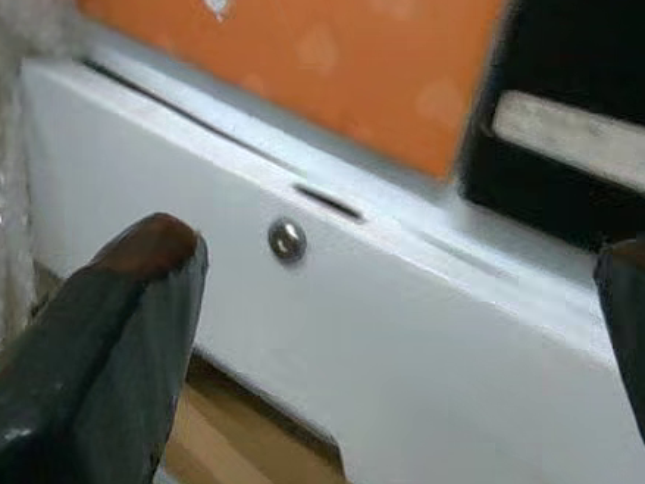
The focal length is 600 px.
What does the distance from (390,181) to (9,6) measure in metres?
0.198

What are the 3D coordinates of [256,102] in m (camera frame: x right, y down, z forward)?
(-0.032, -0.068, 0.289)

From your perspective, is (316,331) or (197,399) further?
(197,399)

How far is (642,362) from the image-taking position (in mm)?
83

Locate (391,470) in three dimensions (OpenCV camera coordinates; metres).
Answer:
(0.035, 0.114, 0.299)

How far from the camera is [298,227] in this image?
10.64 inches

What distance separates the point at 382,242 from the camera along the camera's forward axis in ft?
0.824

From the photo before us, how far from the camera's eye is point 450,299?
0.242m

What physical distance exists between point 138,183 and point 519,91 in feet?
0.647

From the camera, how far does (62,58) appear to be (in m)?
0.327

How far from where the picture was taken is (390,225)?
10.10 inches

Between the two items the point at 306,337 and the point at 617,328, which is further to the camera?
the point at 306,337

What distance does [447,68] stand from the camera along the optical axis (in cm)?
22.1

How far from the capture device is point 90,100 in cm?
30.7

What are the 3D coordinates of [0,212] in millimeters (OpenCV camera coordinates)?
(-179, -17, 339)

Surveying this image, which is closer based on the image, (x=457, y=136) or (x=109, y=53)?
(x=457, y=136)

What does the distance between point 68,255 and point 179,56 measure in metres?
0.139

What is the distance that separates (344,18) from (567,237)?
12.3 cm

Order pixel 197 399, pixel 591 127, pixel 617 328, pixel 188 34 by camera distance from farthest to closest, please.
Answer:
1. pixel 197 399
2. pixel 188 34
3. pixel 591 127
4. pixel 617 328

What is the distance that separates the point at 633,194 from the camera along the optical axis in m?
0.195

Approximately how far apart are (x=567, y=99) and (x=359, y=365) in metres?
0.153

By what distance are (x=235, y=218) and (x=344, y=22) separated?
0.345ft

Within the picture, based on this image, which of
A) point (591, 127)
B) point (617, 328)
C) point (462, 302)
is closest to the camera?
point (617, 328)
